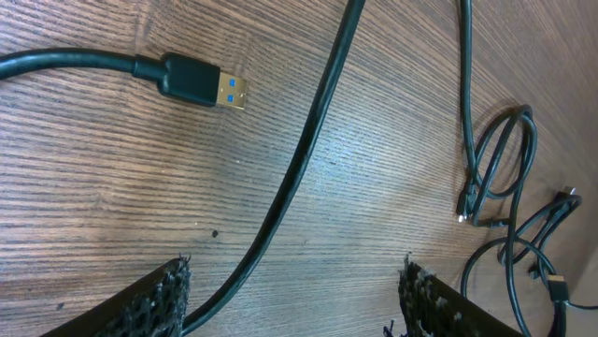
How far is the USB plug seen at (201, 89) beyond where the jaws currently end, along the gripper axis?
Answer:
roughly 3.8cm
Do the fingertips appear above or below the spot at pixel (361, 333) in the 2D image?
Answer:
above
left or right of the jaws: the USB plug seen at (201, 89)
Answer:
left
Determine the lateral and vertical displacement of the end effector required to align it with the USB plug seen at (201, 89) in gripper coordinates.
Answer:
left 3.4cm, up 5.0cm
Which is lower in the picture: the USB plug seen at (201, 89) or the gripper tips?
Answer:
the gripper tips
